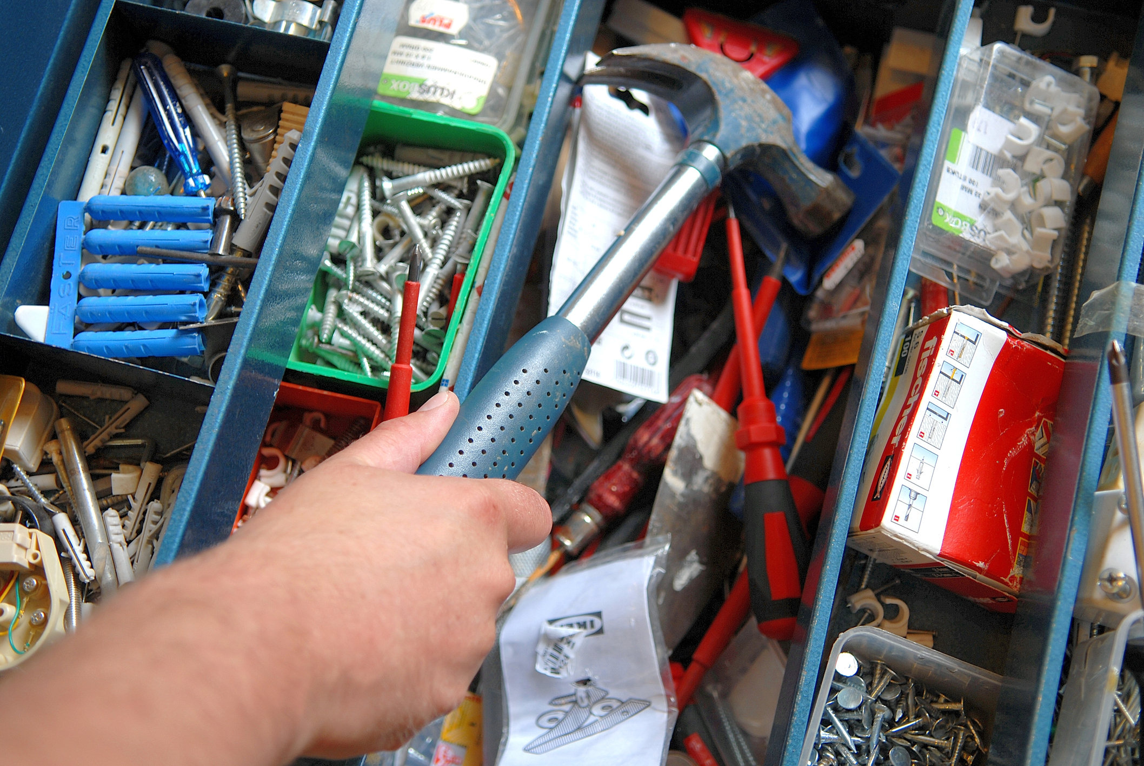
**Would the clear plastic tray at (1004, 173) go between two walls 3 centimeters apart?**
no

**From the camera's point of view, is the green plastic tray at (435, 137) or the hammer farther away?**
green plastic tray

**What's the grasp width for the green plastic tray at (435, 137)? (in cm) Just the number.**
7.4

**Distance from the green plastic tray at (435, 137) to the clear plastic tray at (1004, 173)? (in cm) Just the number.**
26.6

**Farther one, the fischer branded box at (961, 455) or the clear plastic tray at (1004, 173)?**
clear plastic tray

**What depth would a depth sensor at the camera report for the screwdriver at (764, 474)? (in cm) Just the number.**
39.5

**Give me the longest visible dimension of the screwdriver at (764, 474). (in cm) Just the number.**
19.4

